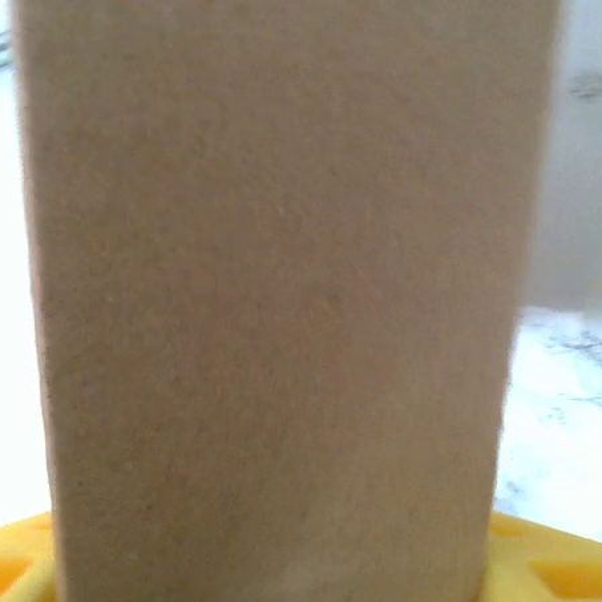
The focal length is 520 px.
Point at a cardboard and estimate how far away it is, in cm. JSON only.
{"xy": [283, 189], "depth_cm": 5.3}
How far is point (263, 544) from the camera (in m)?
0.063
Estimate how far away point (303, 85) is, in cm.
5.1
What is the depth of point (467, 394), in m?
0.061
